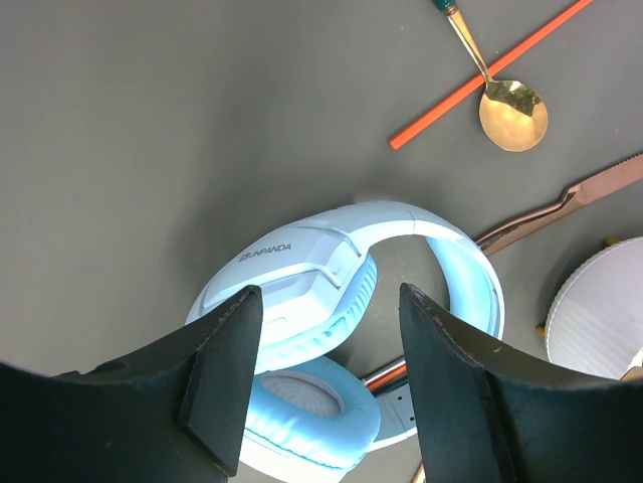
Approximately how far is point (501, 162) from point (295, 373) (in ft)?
0.692

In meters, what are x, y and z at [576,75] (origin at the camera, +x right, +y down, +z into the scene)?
(0.169, -0.112, 0.262)

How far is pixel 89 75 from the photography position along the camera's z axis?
9.11 inches

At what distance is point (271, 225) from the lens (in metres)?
0.276

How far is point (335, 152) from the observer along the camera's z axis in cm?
26.3

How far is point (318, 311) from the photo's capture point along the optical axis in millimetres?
199

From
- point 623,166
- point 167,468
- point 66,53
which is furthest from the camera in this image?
point 623,166

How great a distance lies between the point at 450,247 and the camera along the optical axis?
0.811 feet

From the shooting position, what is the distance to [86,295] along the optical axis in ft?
0.916

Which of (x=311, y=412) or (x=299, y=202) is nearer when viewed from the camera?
(x=311, y=412)

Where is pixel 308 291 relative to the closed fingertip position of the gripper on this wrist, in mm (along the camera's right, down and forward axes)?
(-10, 6, 49)

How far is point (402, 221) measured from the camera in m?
0.228

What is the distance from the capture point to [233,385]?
4.21 inches

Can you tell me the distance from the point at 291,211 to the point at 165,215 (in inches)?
3.38

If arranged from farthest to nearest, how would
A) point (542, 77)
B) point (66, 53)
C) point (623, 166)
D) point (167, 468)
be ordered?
point (623, 166) → point (542, 77) → point (66, 53) → point (167, 468)

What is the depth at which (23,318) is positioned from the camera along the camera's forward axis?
280 millimetres

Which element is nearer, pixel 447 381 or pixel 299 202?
pixel 447 381

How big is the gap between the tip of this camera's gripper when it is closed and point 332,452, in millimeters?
135

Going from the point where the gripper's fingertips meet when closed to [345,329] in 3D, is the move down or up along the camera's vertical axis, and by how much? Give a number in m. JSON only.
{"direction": "down", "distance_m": 0.027}

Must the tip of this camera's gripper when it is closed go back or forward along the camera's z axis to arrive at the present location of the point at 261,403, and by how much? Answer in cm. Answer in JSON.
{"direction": "forward", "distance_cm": 8.4}

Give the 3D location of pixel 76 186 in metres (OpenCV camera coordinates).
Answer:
(-0.162, -0.036, 0.253)

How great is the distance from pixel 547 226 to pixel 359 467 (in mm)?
272

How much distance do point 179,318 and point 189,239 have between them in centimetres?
6.4

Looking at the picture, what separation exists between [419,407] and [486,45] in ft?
0.765

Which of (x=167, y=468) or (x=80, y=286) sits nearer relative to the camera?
(x=167, y=468)

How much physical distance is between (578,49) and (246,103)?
221mm

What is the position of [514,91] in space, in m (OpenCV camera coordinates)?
(0.118, -0.095, 0.244)
